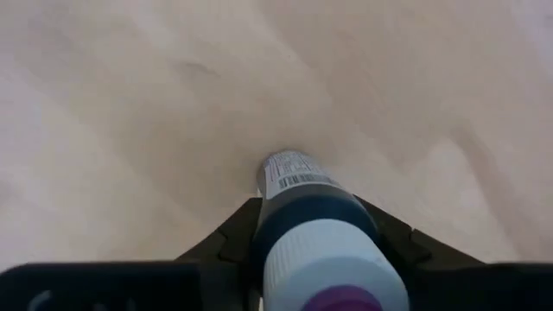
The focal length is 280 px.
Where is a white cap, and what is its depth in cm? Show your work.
Position in the image: (325, 256)
Edges: (265, 265), (390, 265)
Span in the image = 390 − 265 = 125 px
Real span ≈ 2.6 cm
Depth = focal length × real span ÷ span in the image = 280 × 2.6 ÷ 125 = 5.8 cm
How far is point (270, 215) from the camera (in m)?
0.07
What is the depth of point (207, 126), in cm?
13.7
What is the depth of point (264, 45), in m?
0.13
